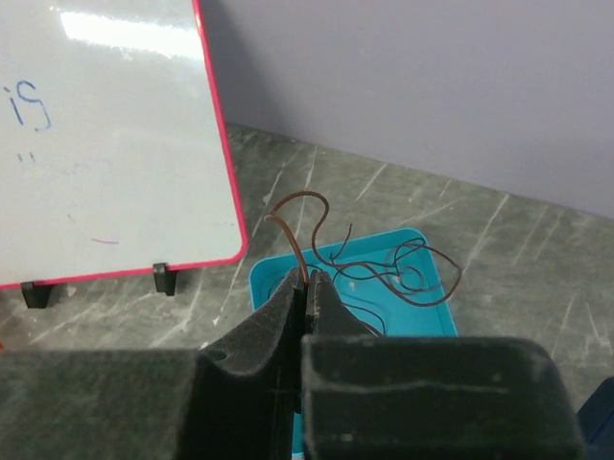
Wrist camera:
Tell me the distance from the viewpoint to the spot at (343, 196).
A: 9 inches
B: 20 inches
B
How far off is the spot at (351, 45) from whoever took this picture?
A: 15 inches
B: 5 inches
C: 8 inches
A
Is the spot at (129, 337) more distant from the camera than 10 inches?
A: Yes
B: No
A
